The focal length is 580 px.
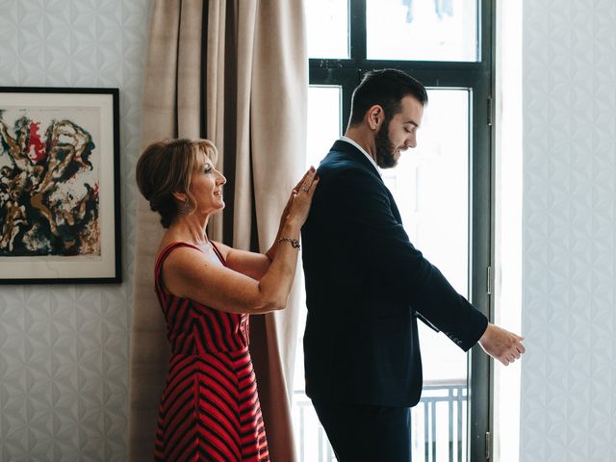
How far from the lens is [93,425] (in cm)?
208

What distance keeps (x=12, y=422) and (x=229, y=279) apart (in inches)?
48.1

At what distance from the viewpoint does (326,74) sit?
2.24 meters

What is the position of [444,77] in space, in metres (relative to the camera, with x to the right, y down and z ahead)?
(0.54, -0.61, 2.30)

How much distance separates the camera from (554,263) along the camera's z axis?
2.20m

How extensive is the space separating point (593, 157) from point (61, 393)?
2.15m

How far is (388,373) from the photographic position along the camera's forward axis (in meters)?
1.37

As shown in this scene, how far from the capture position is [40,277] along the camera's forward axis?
6.68ft

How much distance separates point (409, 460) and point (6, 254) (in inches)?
59.9

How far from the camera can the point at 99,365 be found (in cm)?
208

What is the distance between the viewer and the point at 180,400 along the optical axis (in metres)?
1.44

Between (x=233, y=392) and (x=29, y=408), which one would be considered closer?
(x=233, y=392)

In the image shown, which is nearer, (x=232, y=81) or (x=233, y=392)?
(x=233, y=392)

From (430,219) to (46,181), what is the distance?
4.81 ft

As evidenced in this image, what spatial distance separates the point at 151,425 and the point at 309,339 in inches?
33.2

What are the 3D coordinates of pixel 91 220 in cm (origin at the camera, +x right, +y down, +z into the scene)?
(-77, -4, 205)

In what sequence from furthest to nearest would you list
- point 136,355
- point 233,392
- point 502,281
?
point 502,281
point 136,355
point 233,392

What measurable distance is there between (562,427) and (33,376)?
1.99 metres

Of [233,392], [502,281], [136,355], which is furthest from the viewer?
[502,281]

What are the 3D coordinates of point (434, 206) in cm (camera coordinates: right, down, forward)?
(52, -10, 237)

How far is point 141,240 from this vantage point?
1967mm

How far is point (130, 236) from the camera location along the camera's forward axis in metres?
2.09
